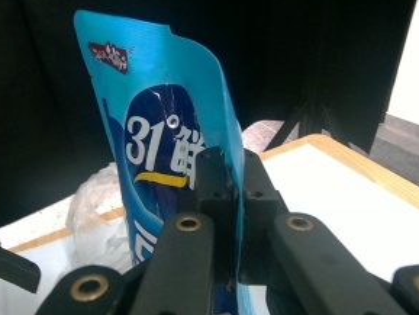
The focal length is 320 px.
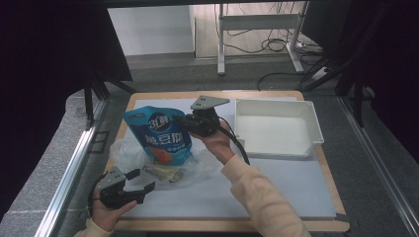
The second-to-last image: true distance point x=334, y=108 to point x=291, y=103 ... 19.1 centimeters
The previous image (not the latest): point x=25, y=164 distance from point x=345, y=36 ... 125.4 centimeters
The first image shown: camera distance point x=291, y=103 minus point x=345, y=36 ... 28.4 centimeters
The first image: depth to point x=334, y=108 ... 140.4 centimeters
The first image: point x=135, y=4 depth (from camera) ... 98.7 centimeters
